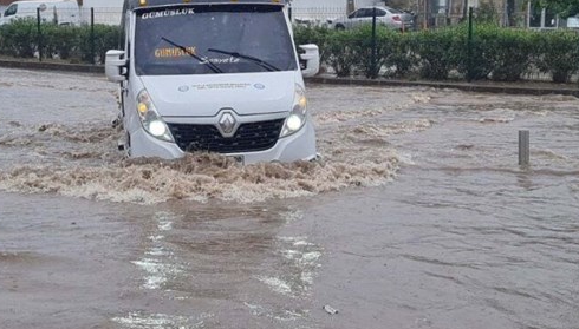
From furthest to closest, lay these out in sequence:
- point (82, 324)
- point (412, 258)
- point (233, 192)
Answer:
point (233, 192)
point (412, 258)
point (82, 324)

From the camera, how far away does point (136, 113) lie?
40.2 ft

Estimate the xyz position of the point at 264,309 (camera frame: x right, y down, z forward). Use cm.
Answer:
(-17, 94, 748)

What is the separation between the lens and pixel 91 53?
34616 mm

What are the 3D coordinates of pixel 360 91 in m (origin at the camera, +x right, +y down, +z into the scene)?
(1.59, -1.64, 25.95)

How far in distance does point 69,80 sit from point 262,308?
23573mm

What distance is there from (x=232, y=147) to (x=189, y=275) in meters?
3.71

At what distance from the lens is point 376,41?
27749 millimetres

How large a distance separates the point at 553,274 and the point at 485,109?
13209 millimetres

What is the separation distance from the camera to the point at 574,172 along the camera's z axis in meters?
13.6

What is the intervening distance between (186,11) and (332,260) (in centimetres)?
521

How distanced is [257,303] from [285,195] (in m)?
3.99

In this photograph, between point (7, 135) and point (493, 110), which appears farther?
point (493, 110)

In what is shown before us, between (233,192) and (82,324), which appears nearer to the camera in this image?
(82,324)

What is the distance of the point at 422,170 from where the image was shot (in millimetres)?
13807

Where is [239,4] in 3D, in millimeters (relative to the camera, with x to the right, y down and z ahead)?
(-580, -1848, 13300)

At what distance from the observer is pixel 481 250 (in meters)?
9.38

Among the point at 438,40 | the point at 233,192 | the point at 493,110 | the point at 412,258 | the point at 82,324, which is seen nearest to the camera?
the point at 82,324

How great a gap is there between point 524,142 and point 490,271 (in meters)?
5.48

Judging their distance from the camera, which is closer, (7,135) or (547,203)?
(547,203)

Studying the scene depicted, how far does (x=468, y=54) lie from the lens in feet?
86.2

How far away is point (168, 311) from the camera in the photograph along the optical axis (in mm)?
7423

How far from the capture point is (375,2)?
6016cm
